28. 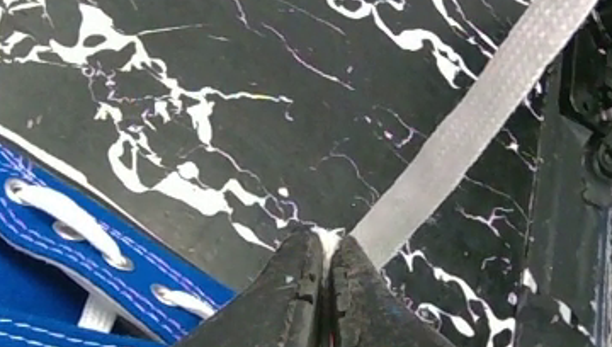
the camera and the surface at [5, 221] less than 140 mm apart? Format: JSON {"answer": false}
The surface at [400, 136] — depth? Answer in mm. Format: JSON {"answer_mm": 359}
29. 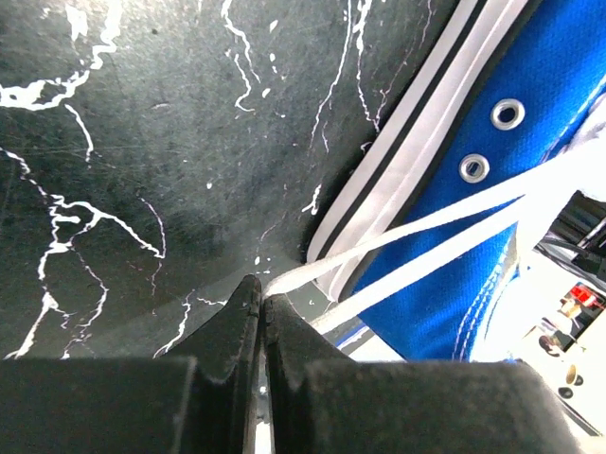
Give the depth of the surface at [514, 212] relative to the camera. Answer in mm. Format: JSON {"answer_mm": 130}
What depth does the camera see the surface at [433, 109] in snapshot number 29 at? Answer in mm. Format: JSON {"answer_mm": 140}
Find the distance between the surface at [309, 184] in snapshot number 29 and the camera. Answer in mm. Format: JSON {"answer_mm": 149}
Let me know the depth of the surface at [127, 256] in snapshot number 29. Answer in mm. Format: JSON {"answer_mm": 110}
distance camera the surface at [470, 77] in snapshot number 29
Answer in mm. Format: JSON {"answer_mm": 131}
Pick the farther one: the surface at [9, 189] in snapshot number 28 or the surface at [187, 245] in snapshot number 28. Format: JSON {"answer": "surface at [187, 245] in snapshot number 28"}
